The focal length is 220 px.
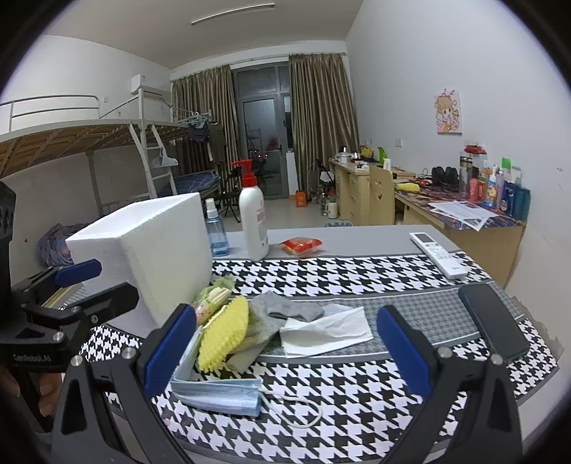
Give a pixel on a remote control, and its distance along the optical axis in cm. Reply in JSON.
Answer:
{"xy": [437, 254], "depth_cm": 35.8}

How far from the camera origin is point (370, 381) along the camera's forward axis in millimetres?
182

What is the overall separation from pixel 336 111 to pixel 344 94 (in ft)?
1.169

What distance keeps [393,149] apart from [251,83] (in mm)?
2913

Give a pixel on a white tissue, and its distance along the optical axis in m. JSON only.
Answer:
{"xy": [327, 334], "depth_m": 0.232}

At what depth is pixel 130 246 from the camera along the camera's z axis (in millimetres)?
188

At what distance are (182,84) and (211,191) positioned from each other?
2.402m

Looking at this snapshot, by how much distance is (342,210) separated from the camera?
2718mm

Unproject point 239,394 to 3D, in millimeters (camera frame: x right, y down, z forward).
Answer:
(-42, 139, 164)

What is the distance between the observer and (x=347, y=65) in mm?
2859

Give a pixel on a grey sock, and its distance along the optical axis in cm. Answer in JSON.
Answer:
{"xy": [286, 309], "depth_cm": 26.2}

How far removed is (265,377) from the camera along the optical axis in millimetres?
204

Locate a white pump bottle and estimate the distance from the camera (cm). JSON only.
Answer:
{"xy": [252, 218], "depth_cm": 40.7}

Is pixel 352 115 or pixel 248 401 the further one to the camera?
pixel 352 115

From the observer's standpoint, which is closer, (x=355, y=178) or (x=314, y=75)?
(x=355, y=178)

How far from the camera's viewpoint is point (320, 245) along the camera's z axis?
1.585ft

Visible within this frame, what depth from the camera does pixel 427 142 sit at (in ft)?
4.387

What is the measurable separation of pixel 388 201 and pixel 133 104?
144.83 inches

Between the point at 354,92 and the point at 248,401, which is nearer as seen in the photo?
the point at 248,401

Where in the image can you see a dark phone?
(493, 323)

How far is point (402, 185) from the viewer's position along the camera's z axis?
3.128ft

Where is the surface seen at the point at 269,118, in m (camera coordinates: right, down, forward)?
(-0.296, -2.278, 3.528)

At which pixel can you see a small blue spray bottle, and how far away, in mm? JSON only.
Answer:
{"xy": [215, 232], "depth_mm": 461}
